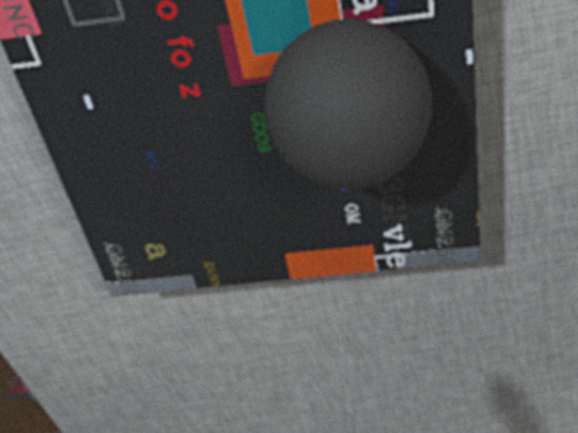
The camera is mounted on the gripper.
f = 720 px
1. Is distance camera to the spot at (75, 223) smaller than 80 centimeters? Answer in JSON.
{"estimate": true}
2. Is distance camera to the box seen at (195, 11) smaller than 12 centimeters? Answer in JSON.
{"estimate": false}
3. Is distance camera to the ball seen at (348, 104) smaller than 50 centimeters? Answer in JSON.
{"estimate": true}
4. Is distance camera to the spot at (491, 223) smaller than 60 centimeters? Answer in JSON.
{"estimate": true}
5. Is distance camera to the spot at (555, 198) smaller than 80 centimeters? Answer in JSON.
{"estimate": true}
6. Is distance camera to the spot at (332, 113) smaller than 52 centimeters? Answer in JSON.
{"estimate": true}
